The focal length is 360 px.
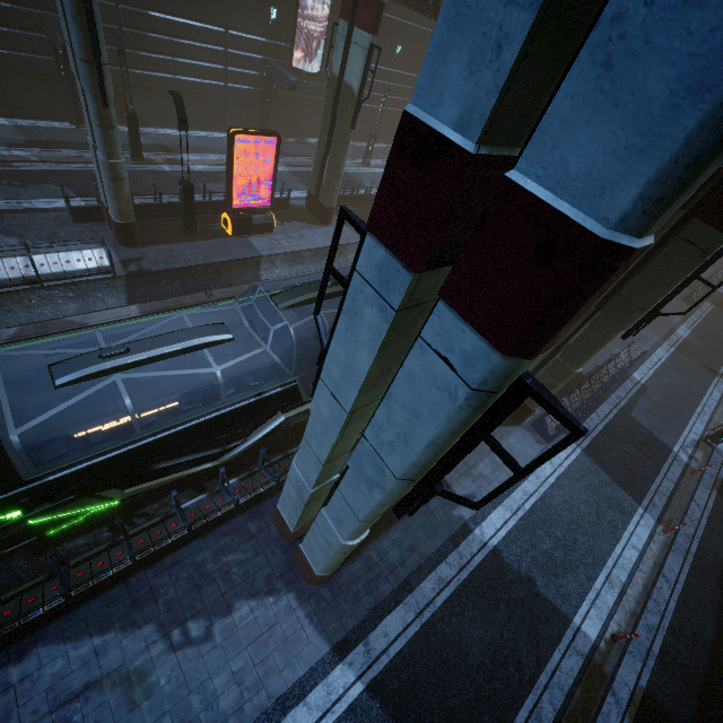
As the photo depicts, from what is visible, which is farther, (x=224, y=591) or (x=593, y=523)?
(x=593, y=523)

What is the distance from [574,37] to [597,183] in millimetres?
1210

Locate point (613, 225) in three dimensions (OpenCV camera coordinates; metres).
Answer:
(1.55, -0.83, 2.21)

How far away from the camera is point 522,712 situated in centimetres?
900

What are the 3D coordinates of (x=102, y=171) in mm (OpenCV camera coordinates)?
(-9861, -7240, 13750)

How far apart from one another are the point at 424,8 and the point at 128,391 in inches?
1035

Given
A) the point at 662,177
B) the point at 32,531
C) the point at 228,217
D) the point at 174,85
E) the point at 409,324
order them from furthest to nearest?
the point at 174,85, the point at 228,217, the point at 32,531, the point at 409,324, the point at 662,177

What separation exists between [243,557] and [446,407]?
838cm

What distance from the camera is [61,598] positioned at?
7.43 metres

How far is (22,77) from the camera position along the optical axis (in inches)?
756

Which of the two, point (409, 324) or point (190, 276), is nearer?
point (409, 324)

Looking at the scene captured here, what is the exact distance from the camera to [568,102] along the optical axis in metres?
2.18

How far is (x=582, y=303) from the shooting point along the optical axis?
263cm

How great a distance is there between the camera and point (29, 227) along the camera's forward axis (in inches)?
589

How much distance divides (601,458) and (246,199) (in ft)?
71.5

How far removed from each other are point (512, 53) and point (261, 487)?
32.6 ft

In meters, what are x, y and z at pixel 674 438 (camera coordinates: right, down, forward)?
(15.74, 3.89, 18.16)

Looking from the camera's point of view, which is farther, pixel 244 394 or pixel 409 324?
pixel 244 394

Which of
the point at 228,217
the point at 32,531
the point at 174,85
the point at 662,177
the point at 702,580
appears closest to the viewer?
the point at 662,177

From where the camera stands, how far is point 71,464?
6781 millimetres

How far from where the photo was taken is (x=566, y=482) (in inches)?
561

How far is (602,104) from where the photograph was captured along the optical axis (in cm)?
207

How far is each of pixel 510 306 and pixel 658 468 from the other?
19.0 m
